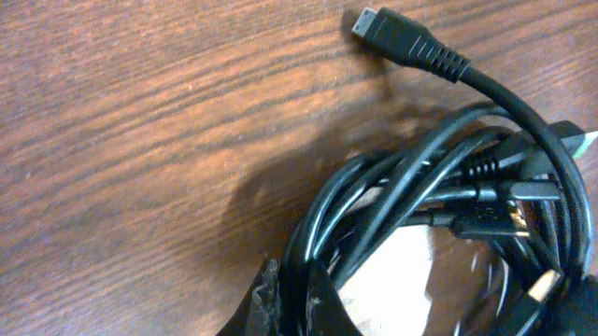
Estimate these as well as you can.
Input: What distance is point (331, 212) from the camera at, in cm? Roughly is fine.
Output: 10 cm
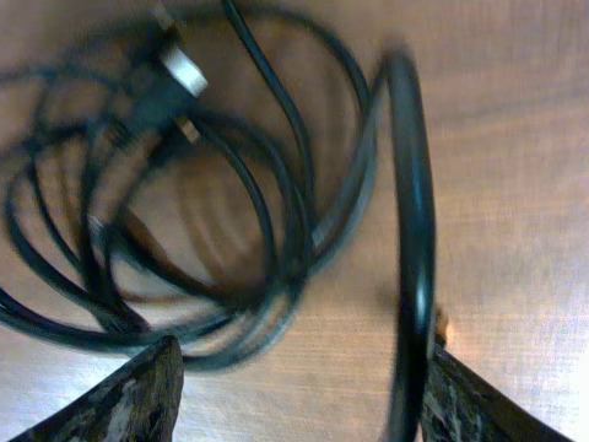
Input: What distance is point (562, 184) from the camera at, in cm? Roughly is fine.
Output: 14 cm
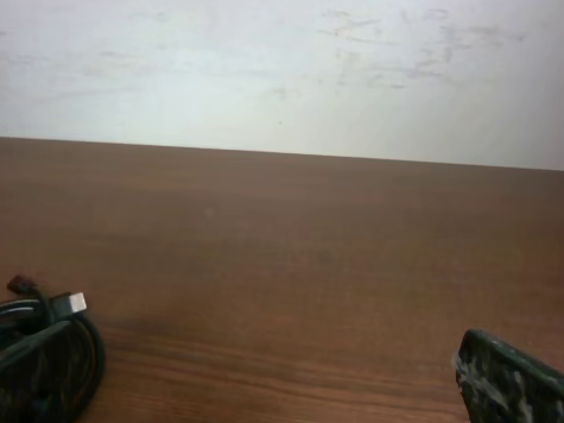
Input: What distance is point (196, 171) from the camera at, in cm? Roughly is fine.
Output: 57 cm
